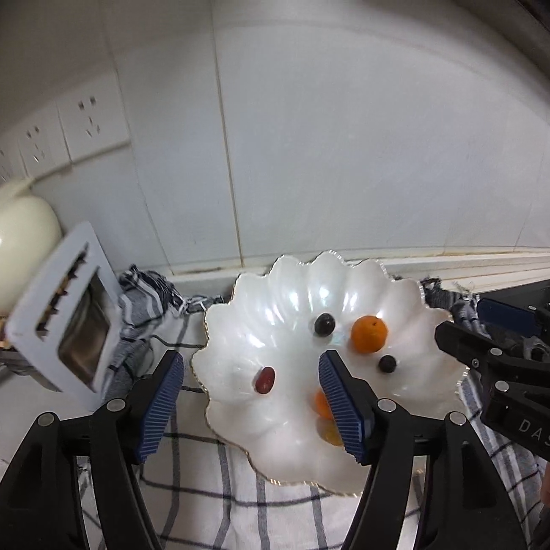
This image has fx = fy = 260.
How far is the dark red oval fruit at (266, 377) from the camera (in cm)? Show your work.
Physical span: about 3.1 cm
Endpoints: (259, 393), (272, 367)
Span in the image = sqrt((272 - 259)^2 + (393 - 367)^2) = 29 px
Depth = focal length * physical span / span in the image = 260 * 3.1 / 29 = 27.8 cm
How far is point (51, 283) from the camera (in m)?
0.202
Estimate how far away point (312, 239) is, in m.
0.341
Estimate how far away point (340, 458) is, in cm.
19.8
